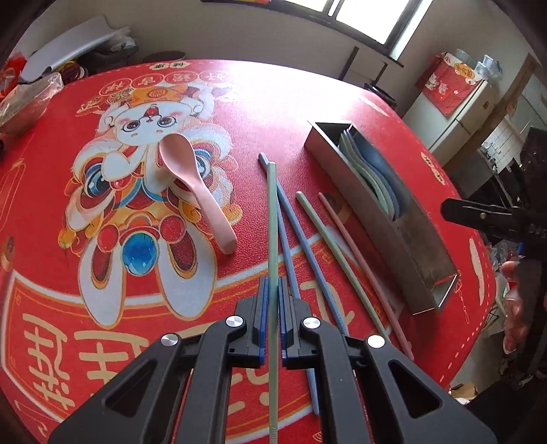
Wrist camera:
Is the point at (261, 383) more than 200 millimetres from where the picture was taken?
No
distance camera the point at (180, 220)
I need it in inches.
Approx. 7.0 inches
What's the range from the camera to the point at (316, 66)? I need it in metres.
Approx. 1.088 metres
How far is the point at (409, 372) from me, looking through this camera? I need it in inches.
Approx. 1.8 inches
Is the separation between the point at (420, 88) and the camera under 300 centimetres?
Yes
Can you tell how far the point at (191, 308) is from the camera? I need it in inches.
Approx. 5.7 inches
